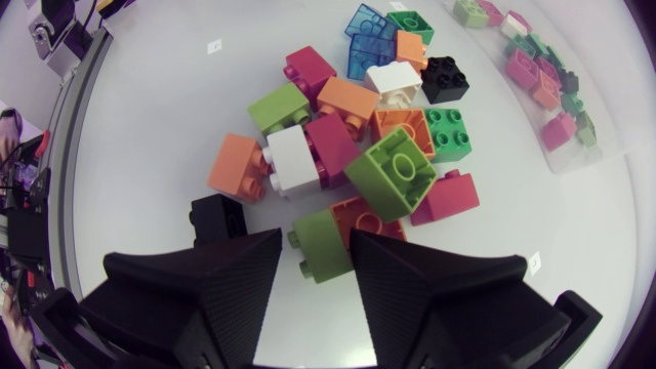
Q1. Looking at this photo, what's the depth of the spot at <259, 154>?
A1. 121 mm

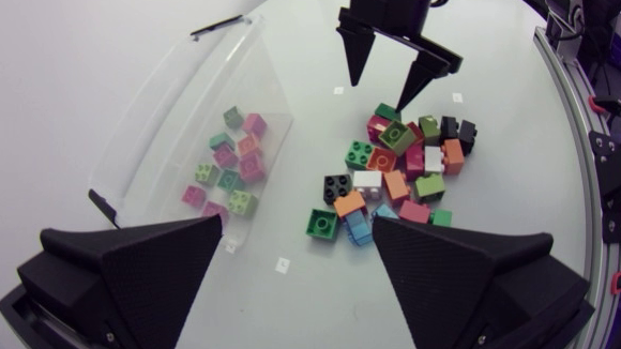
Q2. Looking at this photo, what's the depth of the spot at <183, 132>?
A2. 179 mm

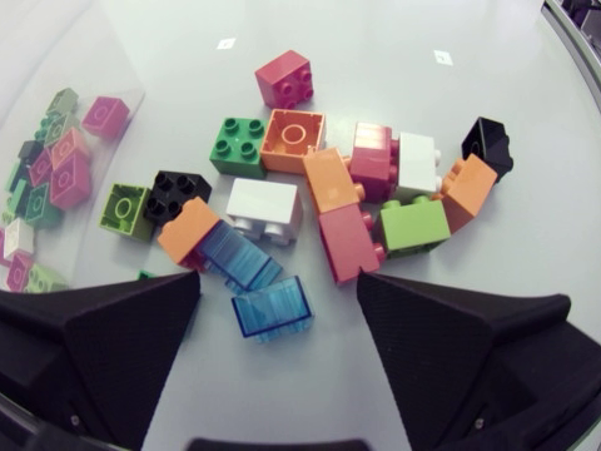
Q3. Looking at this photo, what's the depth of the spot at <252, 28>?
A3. 222 mm

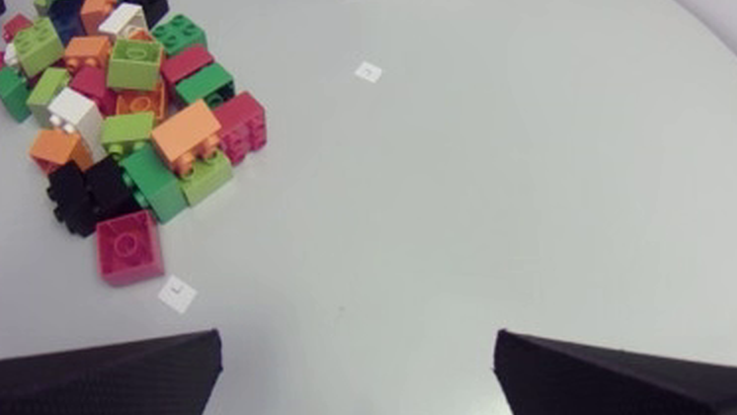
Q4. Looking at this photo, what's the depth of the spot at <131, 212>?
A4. 220 mm

